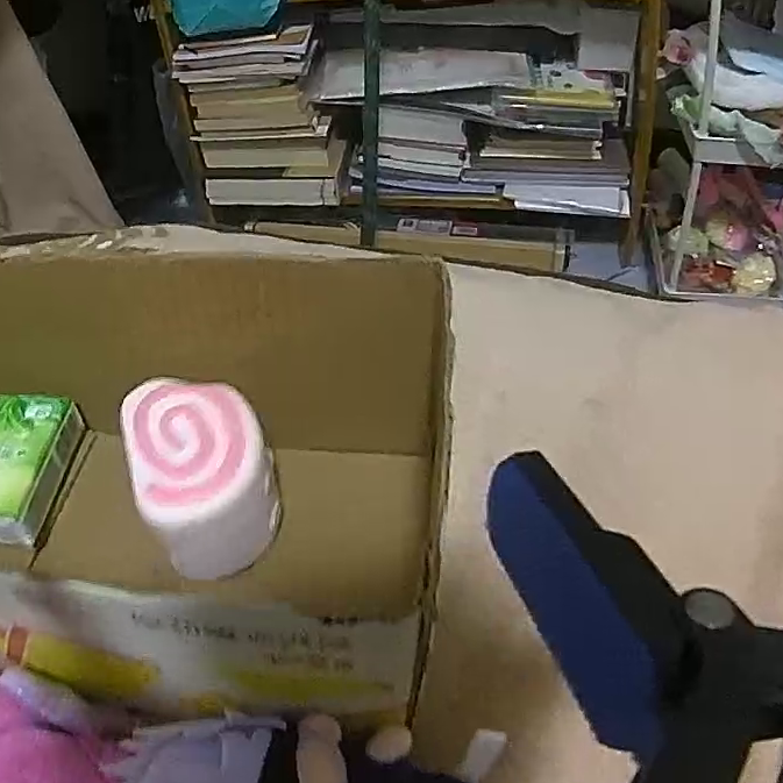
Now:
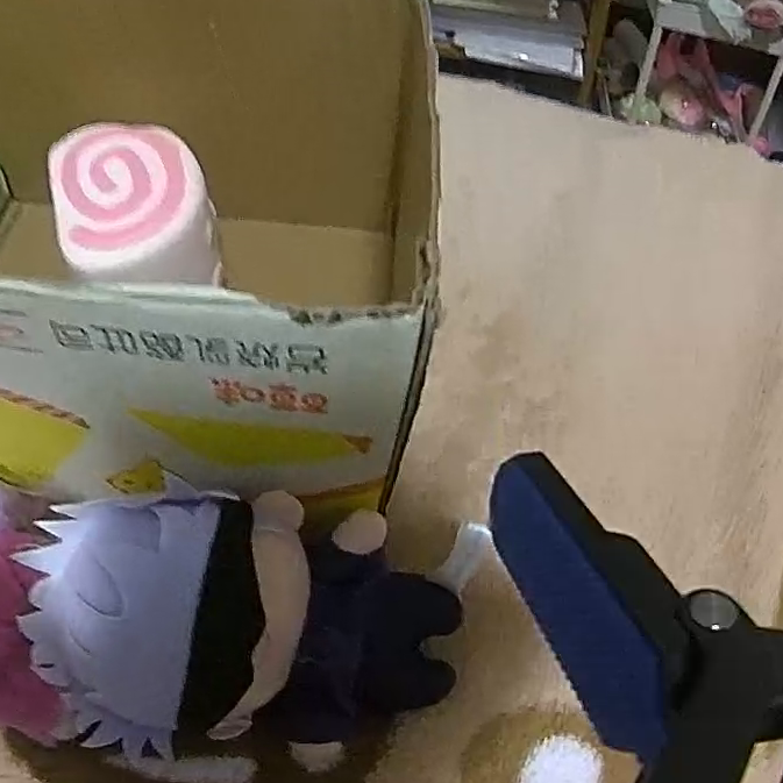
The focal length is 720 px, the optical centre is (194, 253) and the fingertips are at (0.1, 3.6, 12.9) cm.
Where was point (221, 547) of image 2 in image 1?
[271, 763]
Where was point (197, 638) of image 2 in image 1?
out of view
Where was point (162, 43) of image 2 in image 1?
[217, 306]
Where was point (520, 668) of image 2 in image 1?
out of view
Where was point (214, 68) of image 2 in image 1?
[266, 328]
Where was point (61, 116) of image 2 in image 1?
[129, 367]
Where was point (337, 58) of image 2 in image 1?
[374, 321]
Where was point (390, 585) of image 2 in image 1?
out of view
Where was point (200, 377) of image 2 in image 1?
[250, 650]
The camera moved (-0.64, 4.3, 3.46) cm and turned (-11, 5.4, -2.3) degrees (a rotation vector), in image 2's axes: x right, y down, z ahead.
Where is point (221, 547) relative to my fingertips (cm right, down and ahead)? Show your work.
Same point in image 1: (271, 763)
Lens distortion: too large to triangulate
Depth by eye ≈ 15.6 cm
Right of the camera ≈ 0.6 cm
Down from the camera ≈ 6.8 cm
From the fingertips = (right, down, depth) - fingertips = (0.6, 6.8, 15.6) - (0.1, 3.6, 12.9) = (0.5, 3.2, 2.7) cm
Between the fingers? no
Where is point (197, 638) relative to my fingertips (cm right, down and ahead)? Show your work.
Same point in image 1: out of view, so can't triangulate
Depth by eye ≈ 14.7 cm
Right of the camera ≈ 0.1 cm
Down from the camera ≈ 8.8 cm
From the fingertips = (right, down, depth) - fingertips = (0.1, 8.8, 14.7) - (0.1, 3.6, 12.9) = (0.0, 5.2, 1.8) cm
Between the fingers? no
